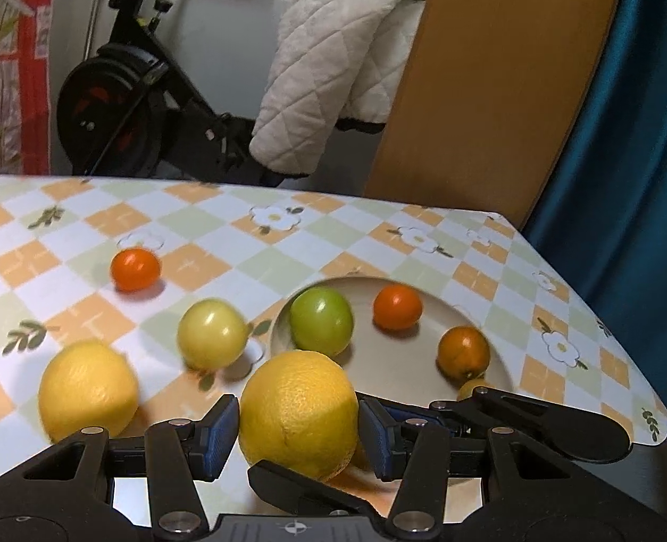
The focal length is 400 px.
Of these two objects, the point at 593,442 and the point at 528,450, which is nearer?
the point at 528,450

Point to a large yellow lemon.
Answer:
(298, 414)

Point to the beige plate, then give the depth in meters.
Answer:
[413, 356], 0.312 meters

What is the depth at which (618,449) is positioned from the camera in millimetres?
124

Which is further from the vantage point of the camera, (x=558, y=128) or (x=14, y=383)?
(x=558, y=128)

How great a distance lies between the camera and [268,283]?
0.343 m

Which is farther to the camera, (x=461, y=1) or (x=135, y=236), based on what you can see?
(x=461, y=1)

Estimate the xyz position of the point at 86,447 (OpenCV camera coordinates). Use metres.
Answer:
(-0.058, 0.041, 0.074)

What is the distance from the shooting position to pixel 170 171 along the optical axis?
1.273 meters

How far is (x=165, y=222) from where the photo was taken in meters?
0.377

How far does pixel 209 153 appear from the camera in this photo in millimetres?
1073

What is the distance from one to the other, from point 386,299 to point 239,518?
26.6cm

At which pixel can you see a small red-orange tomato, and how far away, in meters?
(136,269), 0.275 meters

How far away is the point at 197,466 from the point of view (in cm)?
9.1

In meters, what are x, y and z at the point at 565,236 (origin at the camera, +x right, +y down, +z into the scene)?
(0.430, -0.073, 0.647)

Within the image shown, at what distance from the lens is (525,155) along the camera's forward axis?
0.630m

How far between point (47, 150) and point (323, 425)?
112.9 centimetres

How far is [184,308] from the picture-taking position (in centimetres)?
29.1

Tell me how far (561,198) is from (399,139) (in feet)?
1.022

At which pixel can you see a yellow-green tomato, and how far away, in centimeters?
[211, 332], 23.4 centimeters

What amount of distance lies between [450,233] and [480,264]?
72 mm
